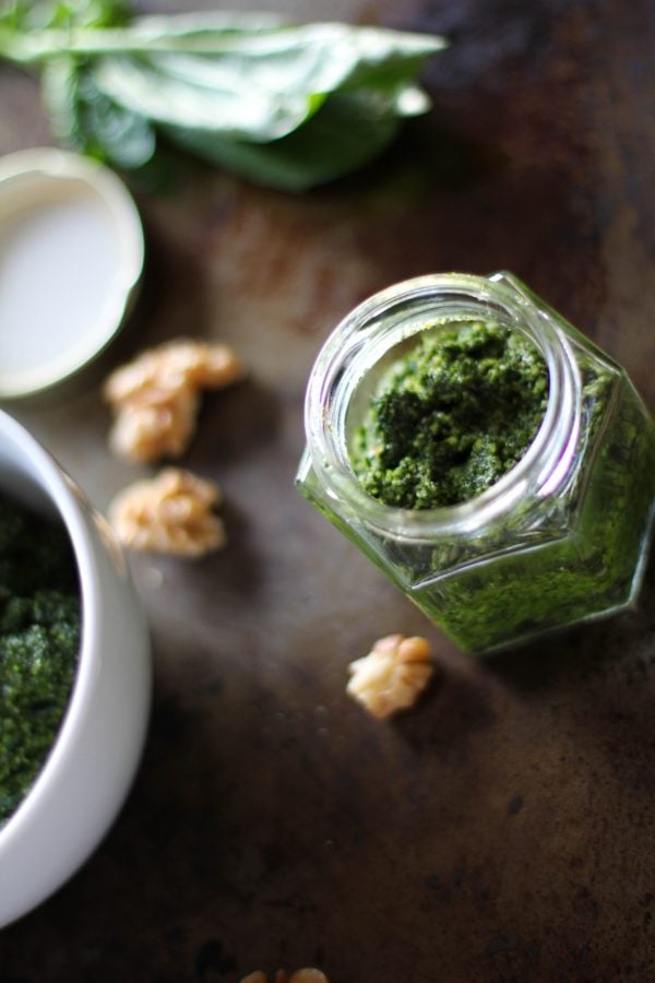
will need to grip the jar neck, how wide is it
5.2 cm
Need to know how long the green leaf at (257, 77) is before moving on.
7.7 cm
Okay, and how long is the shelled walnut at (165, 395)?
3.4 cm
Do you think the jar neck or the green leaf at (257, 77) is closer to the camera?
the jar neck
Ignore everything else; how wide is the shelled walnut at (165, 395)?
2.1 cm
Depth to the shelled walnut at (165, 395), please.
44.1 cm
